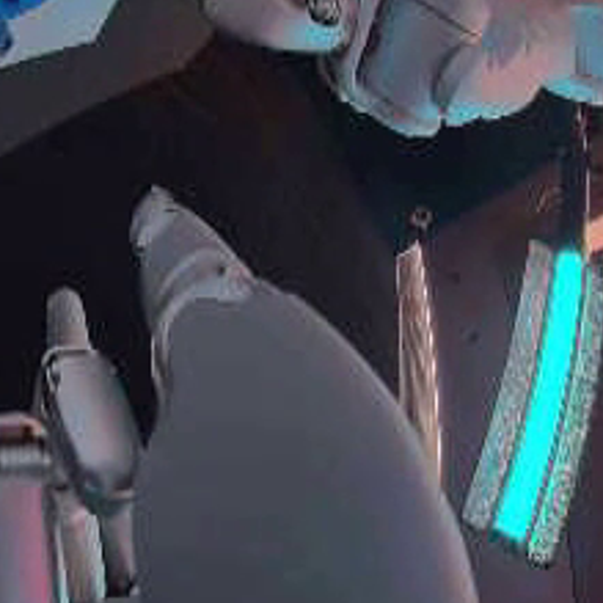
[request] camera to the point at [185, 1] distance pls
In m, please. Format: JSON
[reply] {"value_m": 0.451}
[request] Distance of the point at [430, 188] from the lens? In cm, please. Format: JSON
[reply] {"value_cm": 297.4}
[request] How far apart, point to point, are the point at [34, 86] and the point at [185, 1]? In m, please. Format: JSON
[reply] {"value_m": 0.258}
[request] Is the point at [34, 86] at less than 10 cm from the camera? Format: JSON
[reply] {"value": false}
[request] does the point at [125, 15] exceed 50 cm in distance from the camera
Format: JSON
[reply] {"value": false}
